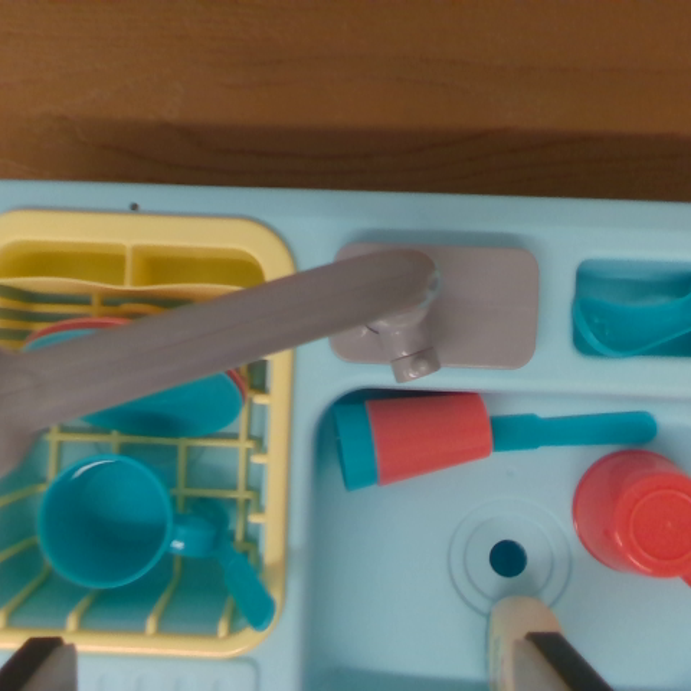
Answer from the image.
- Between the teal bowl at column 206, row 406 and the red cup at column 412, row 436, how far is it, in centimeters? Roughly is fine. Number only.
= 9
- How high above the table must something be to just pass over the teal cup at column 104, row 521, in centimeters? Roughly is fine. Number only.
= 9
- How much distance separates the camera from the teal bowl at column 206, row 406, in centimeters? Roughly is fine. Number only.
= 40
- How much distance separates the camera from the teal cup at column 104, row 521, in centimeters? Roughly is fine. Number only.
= 42
